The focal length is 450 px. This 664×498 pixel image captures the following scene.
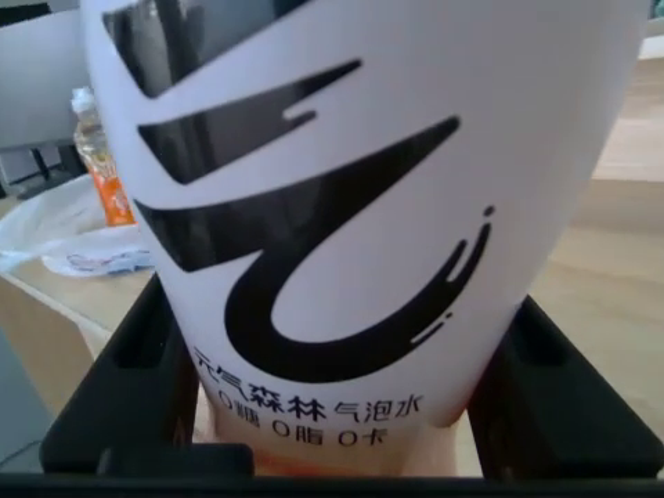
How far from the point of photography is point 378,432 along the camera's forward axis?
7.7cm

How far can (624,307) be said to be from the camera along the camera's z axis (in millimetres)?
381

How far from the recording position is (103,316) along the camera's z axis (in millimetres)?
510

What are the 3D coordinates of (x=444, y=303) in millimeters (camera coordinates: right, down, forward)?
(15, 7, 64)

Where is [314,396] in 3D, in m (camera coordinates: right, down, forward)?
(-0.003, 0.023, 0.070)

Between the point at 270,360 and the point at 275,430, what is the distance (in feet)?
0.057

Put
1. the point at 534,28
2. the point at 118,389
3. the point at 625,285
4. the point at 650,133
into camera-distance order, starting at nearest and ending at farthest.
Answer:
the point at 534,28
the point at 118,389
the point at 625,285
the point at 650,133

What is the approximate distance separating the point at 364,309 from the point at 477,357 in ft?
0.089

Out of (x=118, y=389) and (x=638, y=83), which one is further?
(x=638, y=83)

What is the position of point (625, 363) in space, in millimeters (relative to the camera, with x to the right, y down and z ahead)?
(203, 79, 333)

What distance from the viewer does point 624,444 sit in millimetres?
69

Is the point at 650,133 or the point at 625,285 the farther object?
the point at 650,133

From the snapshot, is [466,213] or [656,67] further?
[656,67]

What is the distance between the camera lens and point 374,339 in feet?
0.211

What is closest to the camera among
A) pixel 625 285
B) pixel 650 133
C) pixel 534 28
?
pixel 534 28

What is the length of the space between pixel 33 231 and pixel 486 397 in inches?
29.64

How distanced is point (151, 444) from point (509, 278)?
56 millimetres

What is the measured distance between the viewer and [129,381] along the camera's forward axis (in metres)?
0.072

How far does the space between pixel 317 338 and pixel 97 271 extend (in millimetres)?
618

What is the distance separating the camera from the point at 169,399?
0.071 m

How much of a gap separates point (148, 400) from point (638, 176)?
63.4cm

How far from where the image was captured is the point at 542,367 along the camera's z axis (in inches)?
3.20

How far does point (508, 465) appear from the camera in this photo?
0.263 ft
